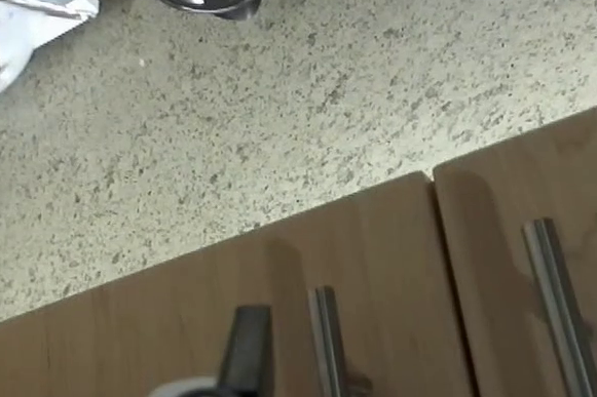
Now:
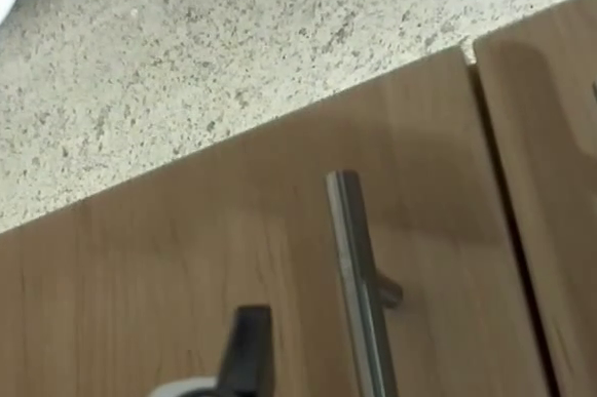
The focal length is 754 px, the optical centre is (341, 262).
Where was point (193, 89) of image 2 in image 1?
[197, 143]
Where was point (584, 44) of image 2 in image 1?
[522, 179]
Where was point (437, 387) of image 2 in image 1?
out of view
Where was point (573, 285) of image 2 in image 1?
[510, 386]
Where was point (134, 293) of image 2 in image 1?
[146, 372]
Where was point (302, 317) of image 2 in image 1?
out of view
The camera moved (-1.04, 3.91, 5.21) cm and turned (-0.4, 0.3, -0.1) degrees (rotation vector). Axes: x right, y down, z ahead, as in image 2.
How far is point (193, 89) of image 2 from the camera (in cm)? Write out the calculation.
Match in image 1: (197, 143)
Lens distortion: small
With the camera's turn undone = (197, 143) rotated by (0.4, -0.3, 0.1) degrees = (193, 137)
Disparity in y = 137 - 89 = 48 px
Pixels from centre = 137 - 262 = -125 px
Depth = (focal length * move down - pixels from centre * move ahead) / disparity = (754 * 3.91 - (-125) * 5.21) / 48 = (2948.14 - (-651.25)) / 48 = 3599.39 / 48 = 75.0 cm
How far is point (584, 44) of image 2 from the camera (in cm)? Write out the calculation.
Match in image 1: (522, 179)
Lens distortion: small
With the camera's turn undone = (522, 179) rotated by (0.4, -0.3, 0.1) degrees = (518, 174)
Disparity in y = 174 - 44 = 130 px
Pixels from centre = 174 - 262 = -88 px
Depth = (focal length * move down - pixels from centre * move ahead) / disparity = (754 * 3.91 - (-88) * 5.21) / 130 = (2948.14 - (-458.48)) / 130 = 3406.62 / 130 = 26.2 cm
